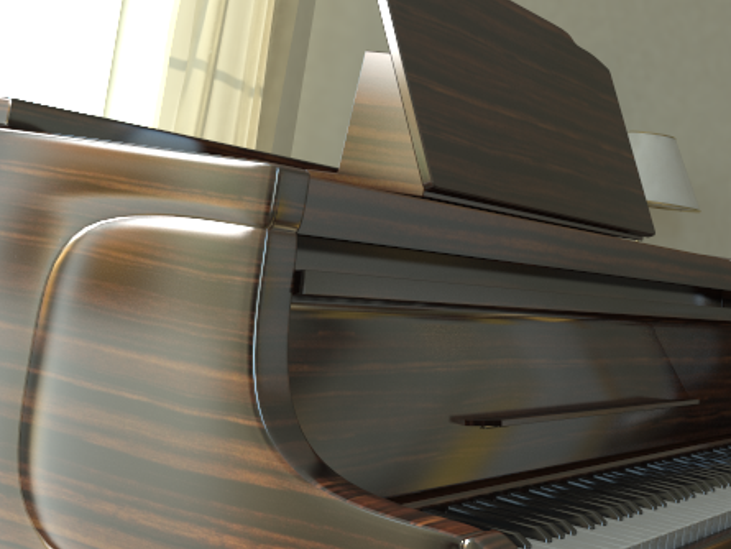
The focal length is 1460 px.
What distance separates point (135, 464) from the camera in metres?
1.19

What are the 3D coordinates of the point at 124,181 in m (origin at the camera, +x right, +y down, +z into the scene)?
(-0.20, -0.08, 1.21)

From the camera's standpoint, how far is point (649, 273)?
195 cm

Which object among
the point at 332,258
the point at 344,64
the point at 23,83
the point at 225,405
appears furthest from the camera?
the point at 344,64

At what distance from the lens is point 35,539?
4.08 feet

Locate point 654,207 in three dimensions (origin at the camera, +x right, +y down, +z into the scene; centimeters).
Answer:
(97, -22, 484)

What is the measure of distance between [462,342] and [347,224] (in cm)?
30

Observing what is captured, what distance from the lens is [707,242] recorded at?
508 centimetres

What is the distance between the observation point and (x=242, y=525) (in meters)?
1.14

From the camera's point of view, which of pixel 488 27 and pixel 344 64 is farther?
pixel 344 64

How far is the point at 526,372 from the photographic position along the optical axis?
165 cm

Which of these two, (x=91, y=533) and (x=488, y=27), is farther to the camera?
(x=488, y=27)

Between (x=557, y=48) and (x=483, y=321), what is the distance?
0.58m

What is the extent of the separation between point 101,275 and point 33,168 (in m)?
0.12

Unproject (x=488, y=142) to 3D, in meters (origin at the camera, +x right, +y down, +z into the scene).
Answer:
(0.14, -0.15, 1.66)

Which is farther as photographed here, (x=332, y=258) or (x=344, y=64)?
(x=344, y=64)

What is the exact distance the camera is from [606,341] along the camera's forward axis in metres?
1.87

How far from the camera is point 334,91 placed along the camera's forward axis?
4704 millimetres

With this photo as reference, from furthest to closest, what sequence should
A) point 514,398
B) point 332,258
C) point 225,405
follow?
point 514,398, point 332,258, point 225,405

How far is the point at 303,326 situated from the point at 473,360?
0.33 m

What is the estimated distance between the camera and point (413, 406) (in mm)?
1411

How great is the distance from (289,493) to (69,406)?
22 cm

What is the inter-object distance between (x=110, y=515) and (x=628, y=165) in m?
1.13
